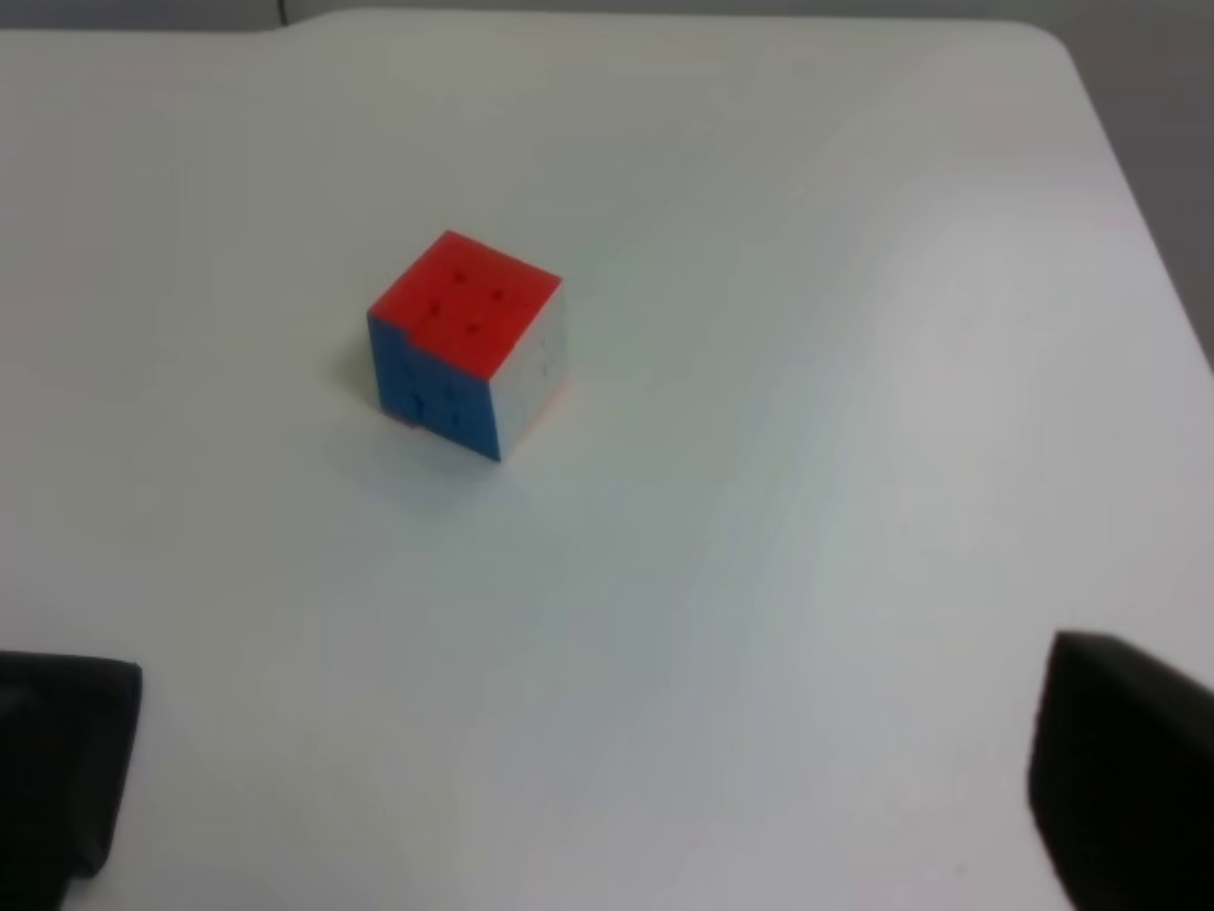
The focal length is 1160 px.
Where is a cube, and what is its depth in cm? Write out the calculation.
Location: (469, 359)
Edges: (376, 304), (557, 381)
Size in the image = √((557 − 376)² + (381 − 304)²) = 197 px
Actual size ≈ 7.6 cm
Distance from the camera = focal length × actual size / size in the image = 1160 × 7.6 / 197 = 44.8 cm
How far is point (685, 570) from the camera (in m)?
0.421
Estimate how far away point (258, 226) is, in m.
0.518
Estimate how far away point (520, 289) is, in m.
0.424
